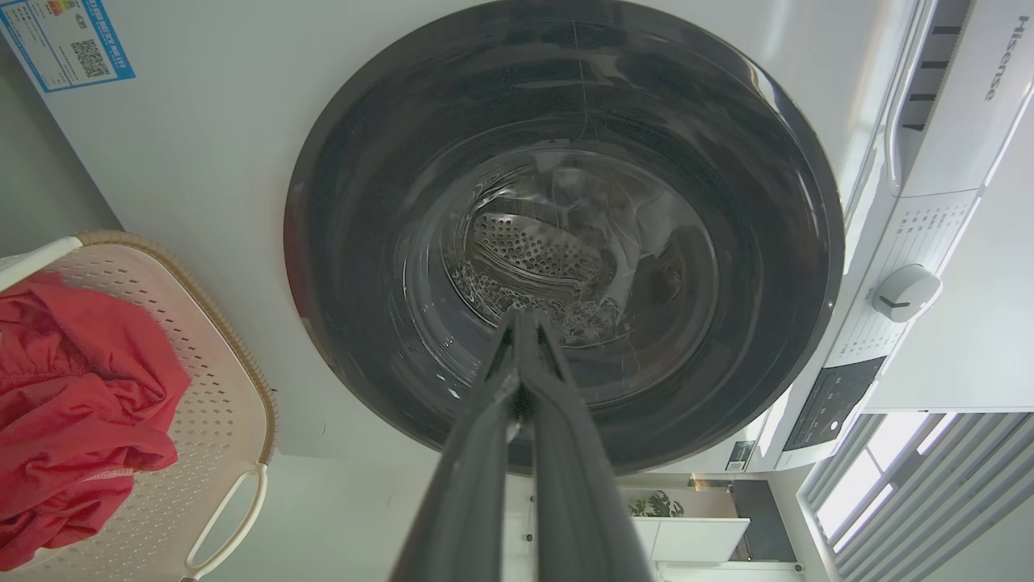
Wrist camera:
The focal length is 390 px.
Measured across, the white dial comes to 5.0 centimeters.
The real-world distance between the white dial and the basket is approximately 66.1 centimeters.
